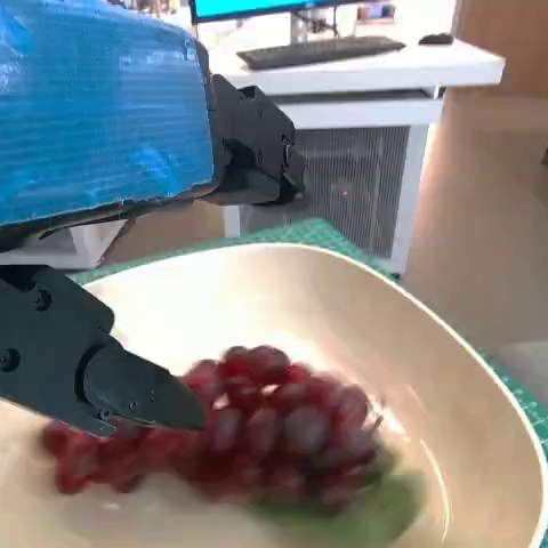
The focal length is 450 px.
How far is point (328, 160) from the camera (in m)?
1.427
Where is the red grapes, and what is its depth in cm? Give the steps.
Position in the image: (241, 440)
Edges: (213, 498), (222, 356)
Apparent size = √((222 - 213)² + (498 - 356)²) = 142 px
Actual size ≈ 6.5 cm
Depth = focal length · actual size / apparent size = 450 · 6.5 / 142 = 20.6 cm
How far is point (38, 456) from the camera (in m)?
0.211
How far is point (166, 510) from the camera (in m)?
0.207
